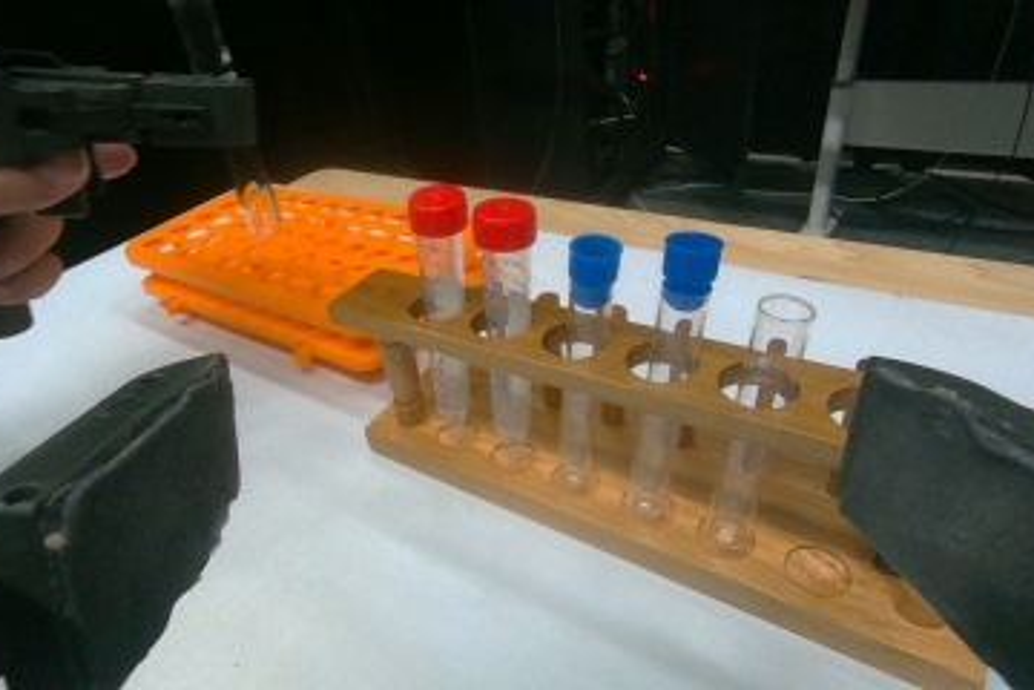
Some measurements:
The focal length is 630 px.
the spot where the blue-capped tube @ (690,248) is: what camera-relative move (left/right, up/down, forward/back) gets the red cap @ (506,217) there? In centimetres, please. right by 5.1 / down by 1.3 / back by 2.1
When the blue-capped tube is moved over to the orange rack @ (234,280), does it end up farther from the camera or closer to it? farther
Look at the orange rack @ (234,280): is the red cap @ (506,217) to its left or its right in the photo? right
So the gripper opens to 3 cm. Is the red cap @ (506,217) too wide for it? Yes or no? No
